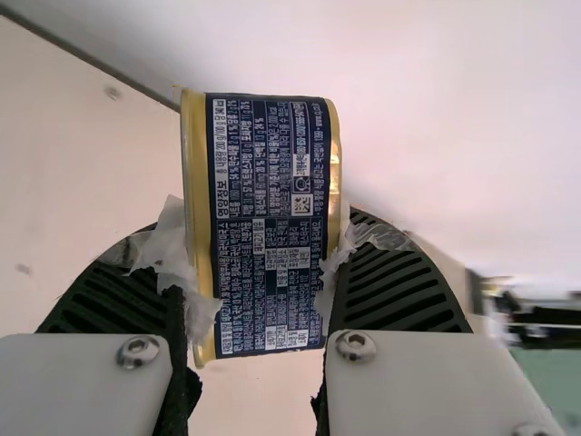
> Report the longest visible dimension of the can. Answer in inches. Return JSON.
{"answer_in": 3.2}
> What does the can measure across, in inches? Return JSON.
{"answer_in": 1.8}
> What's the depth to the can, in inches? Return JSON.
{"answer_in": 4.0}
